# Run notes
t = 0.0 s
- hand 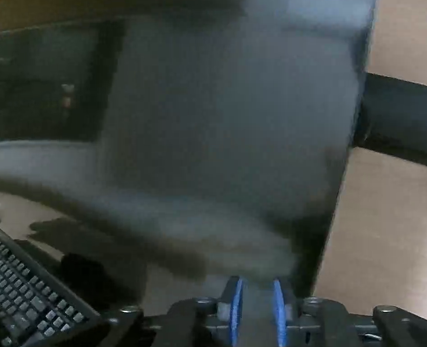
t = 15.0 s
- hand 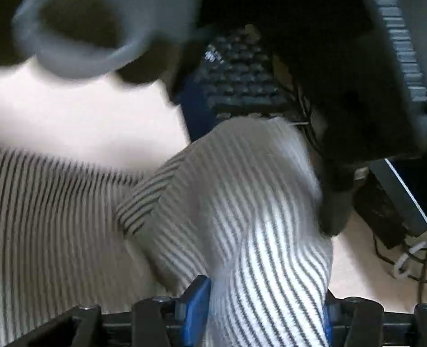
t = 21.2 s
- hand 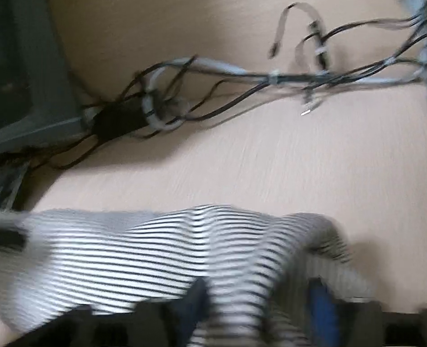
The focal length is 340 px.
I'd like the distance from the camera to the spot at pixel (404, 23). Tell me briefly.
Estimated at 33.9 cm.
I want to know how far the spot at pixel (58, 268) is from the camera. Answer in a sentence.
It's roughly 15.2 cm from the lens.
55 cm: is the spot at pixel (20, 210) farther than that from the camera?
no
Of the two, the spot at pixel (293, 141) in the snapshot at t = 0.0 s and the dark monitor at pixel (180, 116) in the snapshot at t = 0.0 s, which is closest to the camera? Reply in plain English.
The spot at pixel (293, 141) in the snapshot at t = 0.0 s.
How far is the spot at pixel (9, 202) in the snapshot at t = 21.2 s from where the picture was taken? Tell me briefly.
Depth: 38.4 cm.
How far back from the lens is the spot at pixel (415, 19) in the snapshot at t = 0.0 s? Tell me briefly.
28.2 cm, roughly.
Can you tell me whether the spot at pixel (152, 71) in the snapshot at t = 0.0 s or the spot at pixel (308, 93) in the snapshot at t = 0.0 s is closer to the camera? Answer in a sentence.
The spot at pixel (308, 93) in the snapshot at t = 0.0 s is the nearer one.
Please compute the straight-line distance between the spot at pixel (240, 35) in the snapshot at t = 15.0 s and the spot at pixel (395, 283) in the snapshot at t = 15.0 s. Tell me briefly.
Around 34.0 cm.
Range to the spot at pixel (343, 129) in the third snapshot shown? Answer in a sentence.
It's 34.4 cm away.
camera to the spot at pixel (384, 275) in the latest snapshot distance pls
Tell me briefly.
19.0 cm.
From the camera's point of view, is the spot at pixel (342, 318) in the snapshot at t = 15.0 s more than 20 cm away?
no
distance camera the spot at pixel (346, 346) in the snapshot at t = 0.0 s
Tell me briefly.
6.4 cm.
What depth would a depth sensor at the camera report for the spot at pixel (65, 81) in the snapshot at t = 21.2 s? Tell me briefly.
29.2 cm or so.
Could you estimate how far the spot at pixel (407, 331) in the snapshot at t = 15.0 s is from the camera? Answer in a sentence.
The spot at pixel (407, 331) in the snapshot at t = 15.0 s sits about 7.6 cm away.
